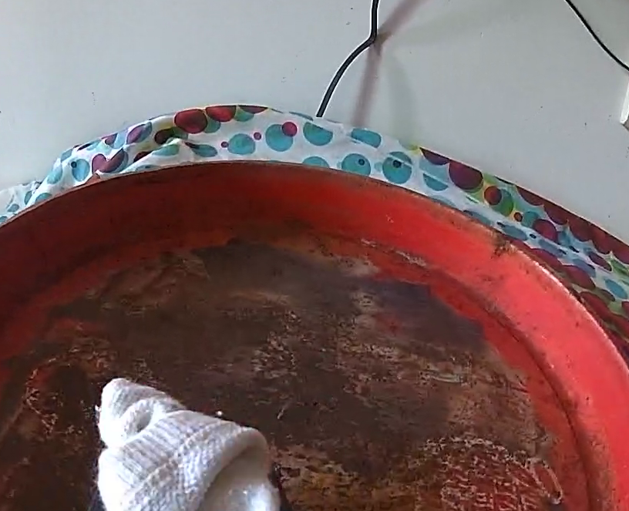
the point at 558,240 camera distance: 0.391 m
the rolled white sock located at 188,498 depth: 0.083 m
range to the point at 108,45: 0.474 m
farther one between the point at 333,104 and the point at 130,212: the point at 333,104
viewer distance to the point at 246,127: 0.404 m
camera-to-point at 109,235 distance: 0.250 m
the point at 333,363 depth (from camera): 0.207 m
